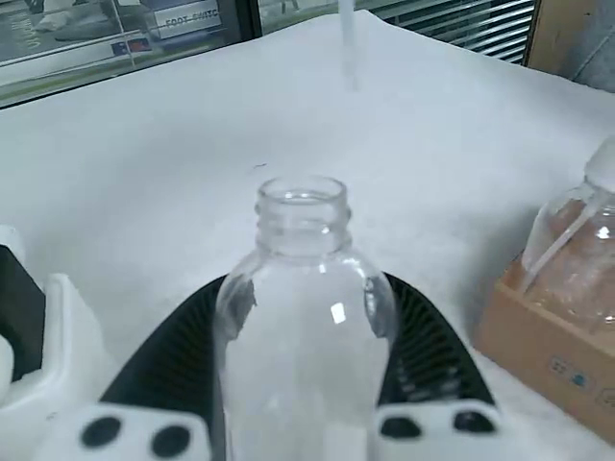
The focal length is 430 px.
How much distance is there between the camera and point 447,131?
0.487 meters

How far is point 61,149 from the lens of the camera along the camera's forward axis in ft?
1.562

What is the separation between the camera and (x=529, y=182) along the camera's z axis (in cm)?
40.4

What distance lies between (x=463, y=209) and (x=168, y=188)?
10.65 inches

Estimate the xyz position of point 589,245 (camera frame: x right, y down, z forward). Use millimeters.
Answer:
(115, 6, 183)

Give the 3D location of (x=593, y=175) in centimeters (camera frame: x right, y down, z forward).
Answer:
(10.8, -2.2, 17.0)

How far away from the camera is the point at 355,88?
0.590m

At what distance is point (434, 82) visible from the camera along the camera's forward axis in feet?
1.946

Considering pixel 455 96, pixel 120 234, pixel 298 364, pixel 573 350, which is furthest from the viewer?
pixel 455 96

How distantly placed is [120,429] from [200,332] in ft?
0.108

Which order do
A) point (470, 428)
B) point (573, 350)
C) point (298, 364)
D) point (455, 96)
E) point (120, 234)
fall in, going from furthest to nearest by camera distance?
point (455, 96)
point (120, 234)
point (573, 350)
point (298, 364)
point (470, 428)

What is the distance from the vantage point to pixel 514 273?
0.216 meters

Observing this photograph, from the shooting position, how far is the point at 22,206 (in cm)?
39.0

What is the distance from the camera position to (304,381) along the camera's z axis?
10.8 cm

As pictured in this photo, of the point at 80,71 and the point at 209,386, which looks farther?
the point at 80,71

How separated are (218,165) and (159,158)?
0.066 meters

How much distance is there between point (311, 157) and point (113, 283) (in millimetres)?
229

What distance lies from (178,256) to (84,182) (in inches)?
6.30

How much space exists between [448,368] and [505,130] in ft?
1.489

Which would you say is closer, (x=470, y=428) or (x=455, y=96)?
(x=470, y=428)

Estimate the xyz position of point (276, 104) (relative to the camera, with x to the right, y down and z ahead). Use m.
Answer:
(-0.051, -0.163, 0.558)

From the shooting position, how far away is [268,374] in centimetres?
10.8

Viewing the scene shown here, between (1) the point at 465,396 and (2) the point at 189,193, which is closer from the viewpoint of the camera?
(1) the point at 465,396
